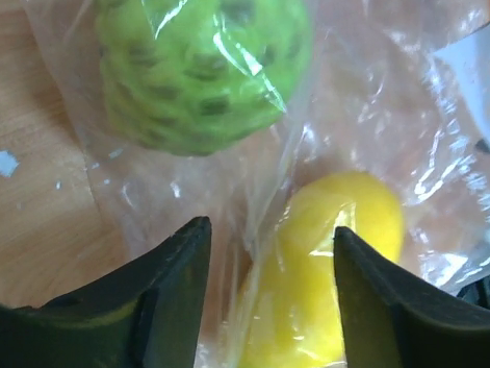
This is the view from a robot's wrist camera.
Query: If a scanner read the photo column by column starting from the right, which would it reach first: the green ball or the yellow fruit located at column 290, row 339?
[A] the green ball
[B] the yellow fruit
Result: B
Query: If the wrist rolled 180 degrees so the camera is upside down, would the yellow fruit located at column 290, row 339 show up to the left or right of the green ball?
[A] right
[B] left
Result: B
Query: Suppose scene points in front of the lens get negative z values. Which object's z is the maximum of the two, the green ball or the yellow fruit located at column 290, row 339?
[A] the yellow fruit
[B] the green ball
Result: B
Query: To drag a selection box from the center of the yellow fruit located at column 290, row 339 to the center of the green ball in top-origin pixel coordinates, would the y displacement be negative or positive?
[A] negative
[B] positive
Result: A
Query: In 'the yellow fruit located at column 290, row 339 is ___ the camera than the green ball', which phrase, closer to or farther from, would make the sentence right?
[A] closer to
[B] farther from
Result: B
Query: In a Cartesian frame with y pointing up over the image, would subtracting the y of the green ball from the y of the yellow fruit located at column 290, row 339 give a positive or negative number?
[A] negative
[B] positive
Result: A
